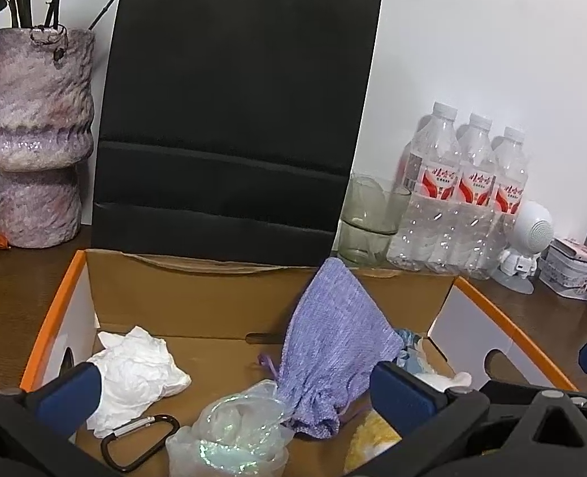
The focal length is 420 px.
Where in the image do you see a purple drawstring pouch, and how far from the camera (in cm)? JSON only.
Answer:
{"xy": [332, 347], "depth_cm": 27.2}

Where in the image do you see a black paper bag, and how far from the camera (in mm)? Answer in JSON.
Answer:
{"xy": [239, 109], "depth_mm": 392}

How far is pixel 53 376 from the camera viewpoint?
7.12 inches

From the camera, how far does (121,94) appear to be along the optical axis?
14.24 inches

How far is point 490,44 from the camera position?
0.513 metres

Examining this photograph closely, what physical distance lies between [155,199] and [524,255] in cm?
54.0

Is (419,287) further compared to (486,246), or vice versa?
(486,246)

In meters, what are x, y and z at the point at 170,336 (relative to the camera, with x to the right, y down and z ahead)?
(-0.098, 0.079, 0.322)

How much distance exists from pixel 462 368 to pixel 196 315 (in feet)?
0.782

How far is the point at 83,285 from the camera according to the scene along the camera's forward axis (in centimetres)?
26.4

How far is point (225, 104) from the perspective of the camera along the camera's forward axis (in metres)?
0.388

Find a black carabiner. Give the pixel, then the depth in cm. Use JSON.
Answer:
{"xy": [137, 440], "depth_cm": 21.7}

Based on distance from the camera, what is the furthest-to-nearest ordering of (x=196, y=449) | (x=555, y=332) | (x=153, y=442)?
(x=555, y=332), (x=153, y=442), (x=196, y=449)

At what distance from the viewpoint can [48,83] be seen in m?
0.338

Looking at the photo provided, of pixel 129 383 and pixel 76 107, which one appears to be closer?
pixel 129 383

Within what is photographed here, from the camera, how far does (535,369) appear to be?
273 millimetres

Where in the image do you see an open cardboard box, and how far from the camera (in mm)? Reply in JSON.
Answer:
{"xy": [182, 293], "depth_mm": 310}

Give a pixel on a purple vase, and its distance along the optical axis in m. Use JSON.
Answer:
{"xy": [35, 138], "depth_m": 0.352}

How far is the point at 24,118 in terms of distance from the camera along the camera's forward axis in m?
0.336

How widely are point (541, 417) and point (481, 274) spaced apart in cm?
58.1

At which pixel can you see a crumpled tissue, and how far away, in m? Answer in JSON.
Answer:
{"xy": [137, 375], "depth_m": 0.234}

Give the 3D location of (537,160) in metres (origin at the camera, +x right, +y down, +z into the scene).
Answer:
(0.400, -0.129, 0.597)

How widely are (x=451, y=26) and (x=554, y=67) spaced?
8.13 inches
